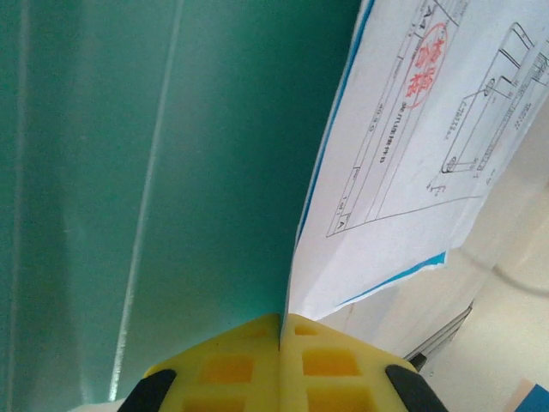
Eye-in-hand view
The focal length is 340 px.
Kindly provide the distance between the spot at pixel 492,13 and the white sheet seen at 412,154.
(A) 32 mm
(B) 58 mm
Answer:
B
Kindly provide the distance between the folder seen at 172,171 and the spot at pixel 72,311.
(A) 55 mm
(B) 23 mm
(C) 35 mm
Answer:
C
Kindly provide the distance between the spot at pixel 413,242 and the spot at pixel 259,83.
(A) 312 mm
(B) 150 mm
(C) 217 mm
(D) 450 mm
Answer:
B
Kindly provide the distance between the spot at pixel 93,191 and the spot at pixel 334,347.
(A) 41 mm
(B) 57 mm
Answer:
B
whats closer to the camera the folder seen at 172,171 or the white sheet seen at 412,154
(A) the folder
(B) the white sheet
Answer:
A
